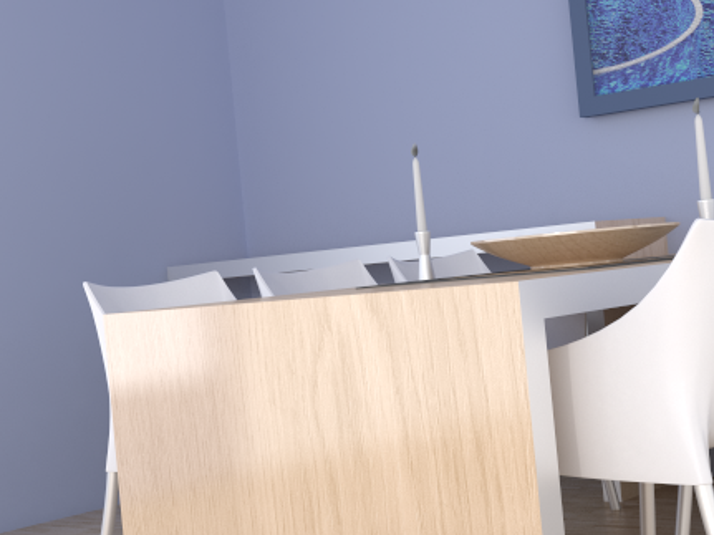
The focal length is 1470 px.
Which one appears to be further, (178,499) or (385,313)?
(178,499)

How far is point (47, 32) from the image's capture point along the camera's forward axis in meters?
5.17

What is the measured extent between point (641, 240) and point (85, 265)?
245cm

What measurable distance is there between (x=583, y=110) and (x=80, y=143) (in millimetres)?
1785

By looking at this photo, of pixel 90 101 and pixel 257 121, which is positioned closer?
pixel 90 101

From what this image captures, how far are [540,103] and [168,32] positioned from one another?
5.00 feet

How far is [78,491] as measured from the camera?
5.13 m

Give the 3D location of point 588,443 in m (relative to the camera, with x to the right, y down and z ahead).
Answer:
(0.39, 0.30, 2.51)

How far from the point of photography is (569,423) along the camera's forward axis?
2536 millimetres

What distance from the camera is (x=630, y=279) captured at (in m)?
2.70

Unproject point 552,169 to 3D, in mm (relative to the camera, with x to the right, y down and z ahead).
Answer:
(663, -332, 5028)

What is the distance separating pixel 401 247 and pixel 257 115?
48.7 inches

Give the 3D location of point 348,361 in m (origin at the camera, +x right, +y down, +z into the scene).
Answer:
(-0.02, 0.17, 2.62)

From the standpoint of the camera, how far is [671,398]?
2.42 meters

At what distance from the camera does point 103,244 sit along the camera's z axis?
530cm

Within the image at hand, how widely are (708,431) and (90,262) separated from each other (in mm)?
3220

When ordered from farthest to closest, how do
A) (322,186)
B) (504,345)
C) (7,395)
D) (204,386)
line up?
(322,186) → (7,395) → (204,386) → (504,345)

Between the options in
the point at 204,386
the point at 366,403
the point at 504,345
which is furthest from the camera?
the point at 204,386

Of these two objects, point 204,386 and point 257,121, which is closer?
point 204,386

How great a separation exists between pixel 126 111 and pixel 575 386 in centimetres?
326

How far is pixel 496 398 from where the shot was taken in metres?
2.44

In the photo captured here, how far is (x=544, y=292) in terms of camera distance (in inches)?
96.8

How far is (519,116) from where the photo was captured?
16.7ft
